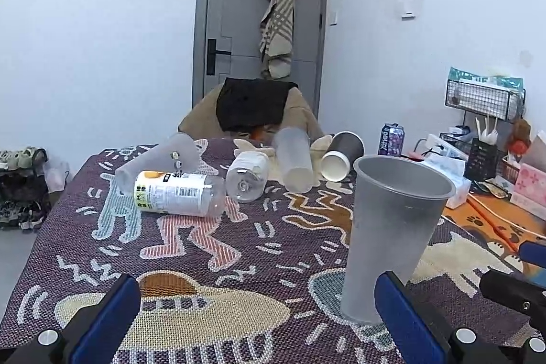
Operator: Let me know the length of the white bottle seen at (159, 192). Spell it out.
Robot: fourteen centimetres
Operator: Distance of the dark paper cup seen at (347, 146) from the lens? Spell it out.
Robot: sixty-three centimetres
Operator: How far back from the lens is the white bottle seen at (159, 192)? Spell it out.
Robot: forty centimetres
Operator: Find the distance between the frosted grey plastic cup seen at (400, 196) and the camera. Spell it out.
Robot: eighteen centimetres
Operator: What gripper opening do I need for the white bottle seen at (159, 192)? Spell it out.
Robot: six centimetres
